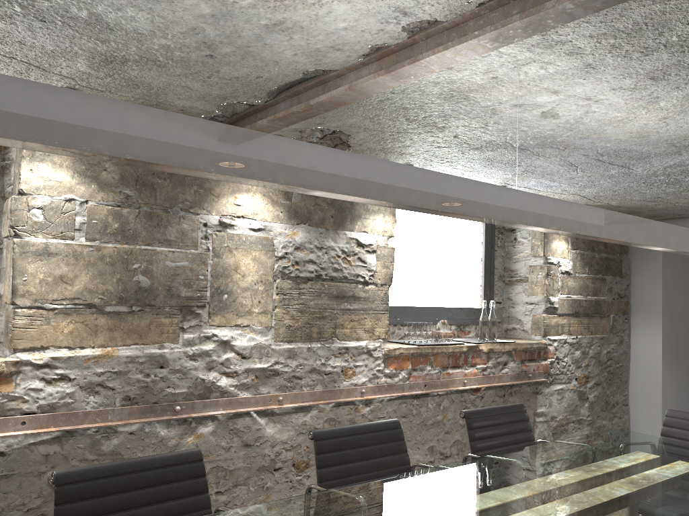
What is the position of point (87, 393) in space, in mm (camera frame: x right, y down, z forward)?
(-1101, 580, 2553)

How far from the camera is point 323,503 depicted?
1903mm

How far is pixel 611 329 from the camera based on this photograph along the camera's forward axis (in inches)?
208

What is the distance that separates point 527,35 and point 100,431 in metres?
2.27

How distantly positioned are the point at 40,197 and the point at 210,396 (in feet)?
3.89

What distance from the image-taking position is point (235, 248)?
301cm

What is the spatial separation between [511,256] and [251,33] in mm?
3598

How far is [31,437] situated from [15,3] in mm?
1662

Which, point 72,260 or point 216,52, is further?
point 72,260

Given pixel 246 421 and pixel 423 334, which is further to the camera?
pixel 423 334

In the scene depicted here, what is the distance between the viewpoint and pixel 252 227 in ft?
10.1

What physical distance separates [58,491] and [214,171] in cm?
109

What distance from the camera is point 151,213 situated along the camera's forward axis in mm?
2751

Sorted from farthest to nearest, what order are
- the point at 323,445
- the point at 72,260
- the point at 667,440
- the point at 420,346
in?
the point at 420,346 > the point at 667,440 > the point at 72,260 > the point at 323,445

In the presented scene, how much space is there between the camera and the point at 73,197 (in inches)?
99.9

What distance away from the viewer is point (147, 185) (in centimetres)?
274

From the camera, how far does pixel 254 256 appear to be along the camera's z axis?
3076mm

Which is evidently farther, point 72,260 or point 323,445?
point 72,260

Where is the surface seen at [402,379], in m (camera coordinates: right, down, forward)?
(0.36, 0.75, 3.68)

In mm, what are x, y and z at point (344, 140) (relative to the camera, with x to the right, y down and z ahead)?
(-2, -607, 3084)

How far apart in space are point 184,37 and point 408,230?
8.81 ft

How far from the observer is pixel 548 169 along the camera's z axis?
11.4 ft

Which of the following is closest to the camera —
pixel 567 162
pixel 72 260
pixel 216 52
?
pixel 216 52
